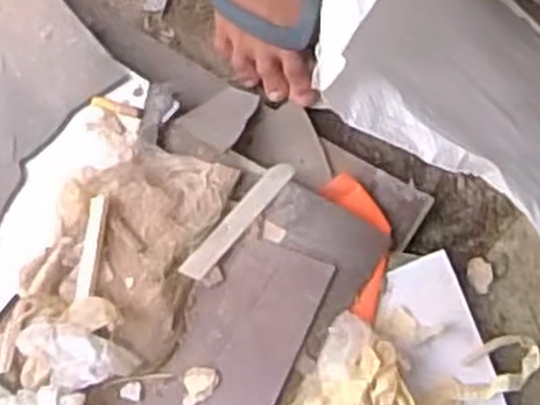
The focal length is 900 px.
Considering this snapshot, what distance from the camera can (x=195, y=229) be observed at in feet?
2.164

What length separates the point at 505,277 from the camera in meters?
0.649

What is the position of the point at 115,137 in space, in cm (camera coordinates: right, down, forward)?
(-11.2, -5.1, 70.9)

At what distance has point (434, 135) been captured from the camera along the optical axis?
1.696ft

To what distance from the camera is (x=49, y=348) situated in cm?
64.6

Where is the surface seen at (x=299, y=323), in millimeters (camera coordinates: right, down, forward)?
(23, 83, 634)

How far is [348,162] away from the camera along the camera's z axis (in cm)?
69.4

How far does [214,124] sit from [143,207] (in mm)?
91

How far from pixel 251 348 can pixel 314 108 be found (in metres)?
0.198

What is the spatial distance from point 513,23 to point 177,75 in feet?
0.916

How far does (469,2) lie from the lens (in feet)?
2.064

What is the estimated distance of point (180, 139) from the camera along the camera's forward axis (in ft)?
2.302

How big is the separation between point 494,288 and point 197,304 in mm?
212

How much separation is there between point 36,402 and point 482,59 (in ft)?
1.221

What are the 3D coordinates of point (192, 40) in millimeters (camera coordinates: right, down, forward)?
(-62, -139, 780)

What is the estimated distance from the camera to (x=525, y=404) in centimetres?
61.9

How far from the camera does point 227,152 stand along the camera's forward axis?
2.258ft
